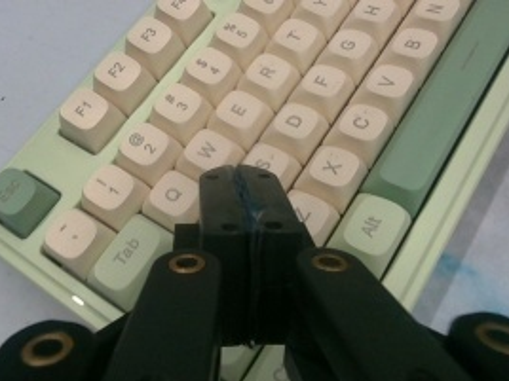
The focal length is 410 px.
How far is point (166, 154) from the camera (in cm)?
13.6
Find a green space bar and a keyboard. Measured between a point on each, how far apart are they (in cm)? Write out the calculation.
Green space bar: at (401, 177), depth ≈ 12.3 cm
Keyboard: at (354, 95), depth ≈ 14.1 cm
Gap in the image plane ≈ 3.1 cm
Depth gap = 14.1 − 12.3 = 1.8 cm
Total distance = √(gap in the image plane² + depth gap²) = √(3.1² + 1.8²) = 3.6 cm
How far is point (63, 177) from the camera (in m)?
0.144
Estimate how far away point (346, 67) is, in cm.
14.2
